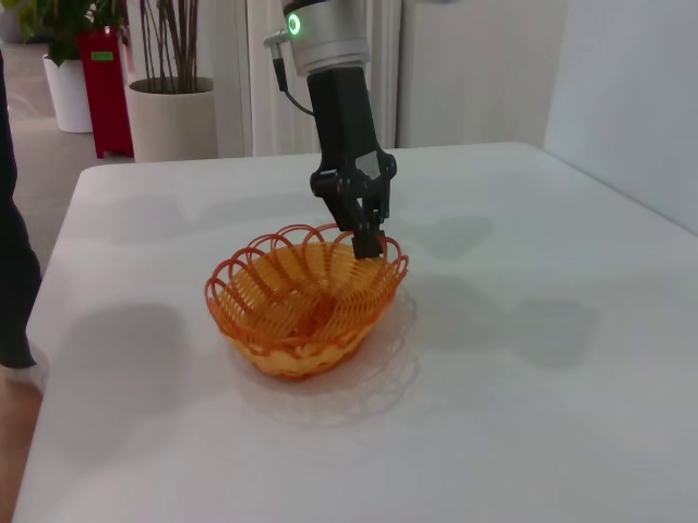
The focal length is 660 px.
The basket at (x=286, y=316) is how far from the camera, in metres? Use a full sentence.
The basket at (x=286, y=316) lies at roughly 0.491 metres from the camera.
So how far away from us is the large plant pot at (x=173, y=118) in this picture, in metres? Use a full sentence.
The z-distance from the camera to the large plant pot at (x=173, y=118) is 2.352 metres.
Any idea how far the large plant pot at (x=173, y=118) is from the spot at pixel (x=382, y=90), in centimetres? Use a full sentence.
As the crow flies, the large plant pot at (x=173, y=118) to the spot at pixel (x=382, y=90) is 108.5 centimetres.
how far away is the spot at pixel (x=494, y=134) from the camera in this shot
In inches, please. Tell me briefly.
The depth of the spot at pixel (x=494, y=134) is 43.5 inches.
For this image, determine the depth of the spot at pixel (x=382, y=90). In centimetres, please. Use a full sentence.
The spot at pixel (x=382, y=90) lies at roughly 153.5 centimetres from the camera.
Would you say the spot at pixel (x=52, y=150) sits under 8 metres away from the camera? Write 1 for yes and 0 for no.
1
